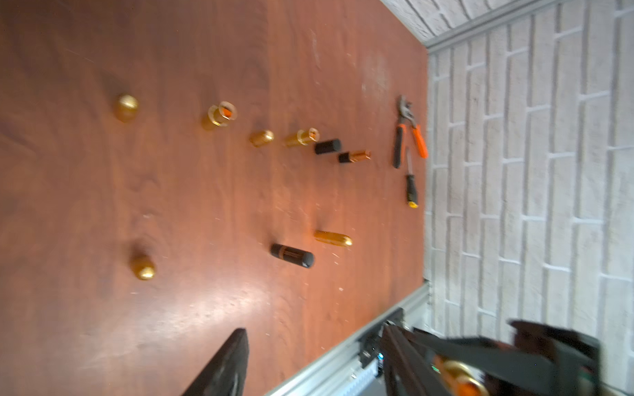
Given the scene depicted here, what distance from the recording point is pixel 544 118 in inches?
23.13

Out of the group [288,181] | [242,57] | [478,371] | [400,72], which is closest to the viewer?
[478,371]

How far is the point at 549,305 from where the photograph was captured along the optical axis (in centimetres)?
58.6

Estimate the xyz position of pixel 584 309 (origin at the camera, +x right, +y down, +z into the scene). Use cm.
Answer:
(63.7, 24.8, 54.3)

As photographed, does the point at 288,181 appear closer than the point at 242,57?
No

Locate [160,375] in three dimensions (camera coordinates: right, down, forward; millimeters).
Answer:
(-177, 188, 258)

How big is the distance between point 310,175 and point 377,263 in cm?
29.3

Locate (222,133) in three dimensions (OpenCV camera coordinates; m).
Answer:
(-0.122, -0.078, 0.301)

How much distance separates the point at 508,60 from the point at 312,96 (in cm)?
60.8

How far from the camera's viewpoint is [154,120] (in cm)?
25.1

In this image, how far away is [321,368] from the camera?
1.423 feet

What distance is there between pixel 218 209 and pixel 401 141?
48.7 centimetres

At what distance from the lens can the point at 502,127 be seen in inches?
25.48

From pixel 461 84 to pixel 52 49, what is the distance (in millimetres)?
871

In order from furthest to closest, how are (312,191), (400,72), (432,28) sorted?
(432,28) > (400,72) > (312,191)

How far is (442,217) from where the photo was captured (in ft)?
2.51

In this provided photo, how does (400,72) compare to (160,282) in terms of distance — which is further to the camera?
(400,72)

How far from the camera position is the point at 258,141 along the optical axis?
32.1 cm

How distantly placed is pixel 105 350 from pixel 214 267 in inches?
4.73

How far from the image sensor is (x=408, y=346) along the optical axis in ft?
0.25

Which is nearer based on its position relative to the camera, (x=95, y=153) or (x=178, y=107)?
(x=95, y=153)

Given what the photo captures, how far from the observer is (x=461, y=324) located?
28.79 inches

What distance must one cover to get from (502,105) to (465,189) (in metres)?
0.23
